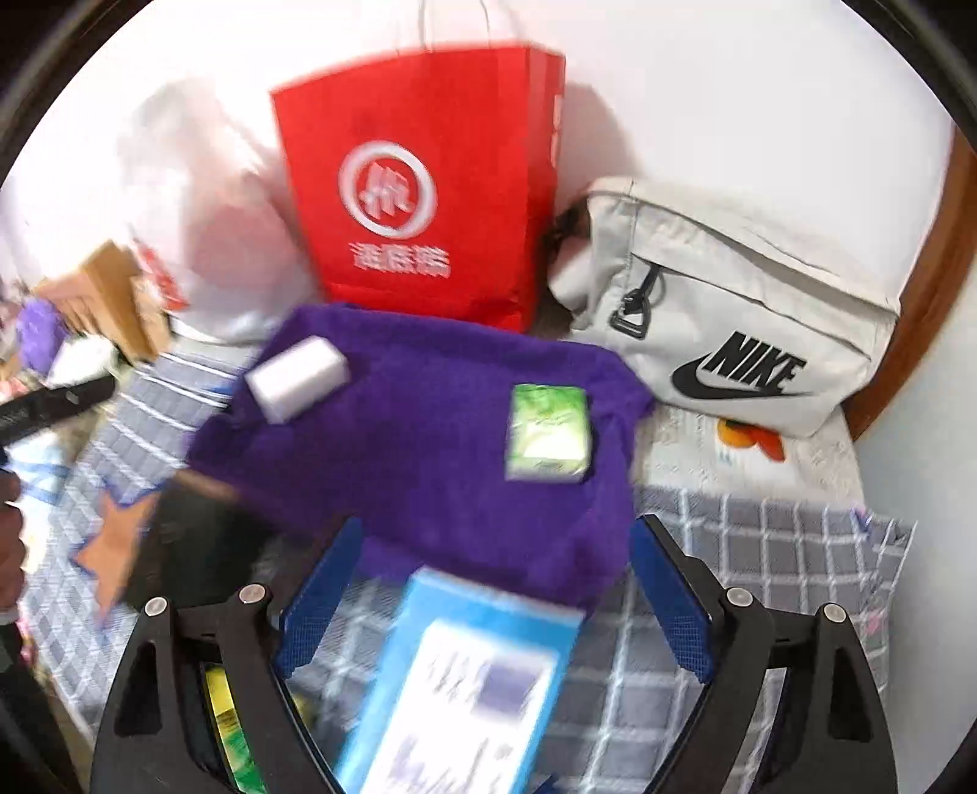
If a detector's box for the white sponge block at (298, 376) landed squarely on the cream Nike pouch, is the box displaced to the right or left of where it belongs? Right.
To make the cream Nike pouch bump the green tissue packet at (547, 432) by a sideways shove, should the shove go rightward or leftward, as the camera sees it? Leftward.
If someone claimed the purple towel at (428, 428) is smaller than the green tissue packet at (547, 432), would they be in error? Yes.
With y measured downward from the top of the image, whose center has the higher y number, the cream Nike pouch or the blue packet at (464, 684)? The blue packet.
